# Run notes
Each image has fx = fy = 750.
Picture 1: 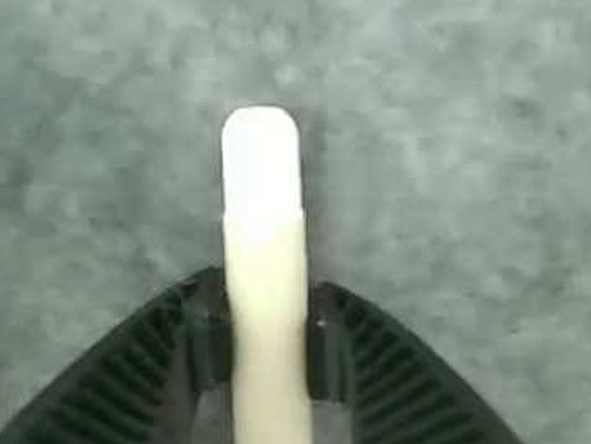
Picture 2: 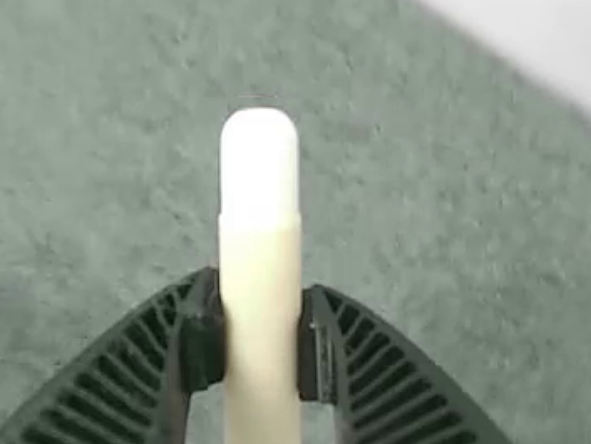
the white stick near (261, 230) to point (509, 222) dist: 27.3 centimetres
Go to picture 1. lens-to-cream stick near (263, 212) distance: 10.8 centimetres
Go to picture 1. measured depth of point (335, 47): 11.1 centimetres
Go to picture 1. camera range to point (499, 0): 11.1 centimetres
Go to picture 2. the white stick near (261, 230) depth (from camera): 11.5 centimetres
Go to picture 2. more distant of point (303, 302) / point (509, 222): Point (509, 222)
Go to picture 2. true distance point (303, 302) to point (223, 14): 27.0 centimetres
